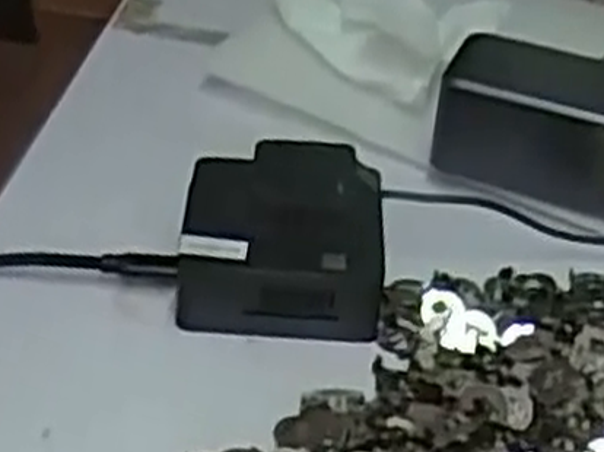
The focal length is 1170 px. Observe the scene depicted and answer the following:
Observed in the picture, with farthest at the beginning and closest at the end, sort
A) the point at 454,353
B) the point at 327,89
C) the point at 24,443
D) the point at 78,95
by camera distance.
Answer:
the point at 78,95
the point at 327,89
the point at 454,353
the point at 24,443

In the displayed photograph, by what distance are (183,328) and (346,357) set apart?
0.207ft

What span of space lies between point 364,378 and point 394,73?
18.3 centimetres

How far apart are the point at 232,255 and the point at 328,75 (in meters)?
0.169

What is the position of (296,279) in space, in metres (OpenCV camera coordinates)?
(-0.002, 0.019, 0.429)

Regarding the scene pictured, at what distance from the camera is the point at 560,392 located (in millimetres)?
405

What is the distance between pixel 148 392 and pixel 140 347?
26 millimetres

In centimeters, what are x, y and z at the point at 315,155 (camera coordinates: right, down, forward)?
(0.6, -2.9, 47.7)

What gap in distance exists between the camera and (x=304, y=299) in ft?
1.424

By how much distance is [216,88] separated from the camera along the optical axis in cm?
57.6

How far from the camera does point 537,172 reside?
0.507 metres

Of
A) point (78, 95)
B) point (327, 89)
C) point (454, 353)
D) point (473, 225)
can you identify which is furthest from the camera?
point (78, 95)

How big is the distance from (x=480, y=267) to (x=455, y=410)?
123 mm

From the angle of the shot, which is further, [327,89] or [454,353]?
[327,89]

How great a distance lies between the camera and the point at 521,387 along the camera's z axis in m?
0.402

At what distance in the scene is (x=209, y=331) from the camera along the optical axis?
44.5cm

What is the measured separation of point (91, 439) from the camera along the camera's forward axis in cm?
39.8

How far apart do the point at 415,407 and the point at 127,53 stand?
0.313 metres

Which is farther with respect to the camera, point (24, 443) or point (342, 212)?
point (342, 212)

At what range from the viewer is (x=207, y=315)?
0.443 m

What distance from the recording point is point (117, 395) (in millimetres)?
415

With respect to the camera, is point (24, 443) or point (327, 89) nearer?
point (24, 443)

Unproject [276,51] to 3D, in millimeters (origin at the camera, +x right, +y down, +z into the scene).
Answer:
(-13, -89, 592)
